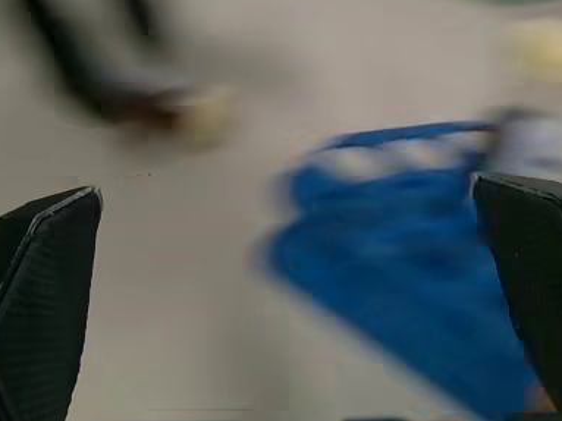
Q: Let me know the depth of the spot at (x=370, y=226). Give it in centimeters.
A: 24.3 cm
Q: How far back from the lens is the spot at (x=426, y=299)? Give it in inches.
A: 8.8 in
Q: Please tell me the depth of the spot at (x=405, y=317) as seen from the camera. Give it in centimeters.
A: 22.4 cm
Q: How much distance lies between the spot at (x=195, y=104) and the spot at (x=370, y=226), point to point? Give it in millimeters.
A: 114 mm
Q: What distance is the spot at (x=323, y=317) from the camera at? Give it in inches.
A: 9.6 in
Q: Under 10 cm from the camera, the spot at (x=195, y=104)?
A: No
